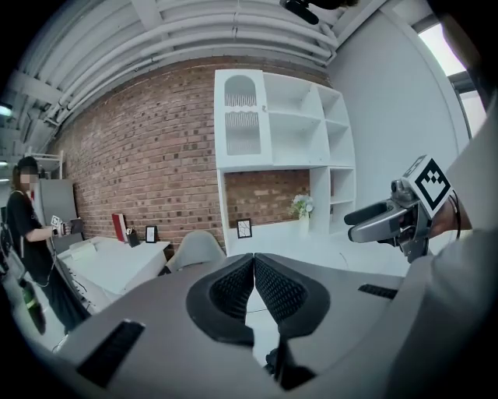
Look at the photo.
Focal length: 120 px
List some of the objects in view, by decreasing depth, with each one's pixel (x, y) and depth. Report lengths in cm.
- white chair: [197, 247]; 85.6 cm
- black picture frame: [152, 229]; 82.7 cm
- white flower vase: [304, 221]; 81.8 cm
- white shelf cabinet: [263, 121]; 57.7 cm

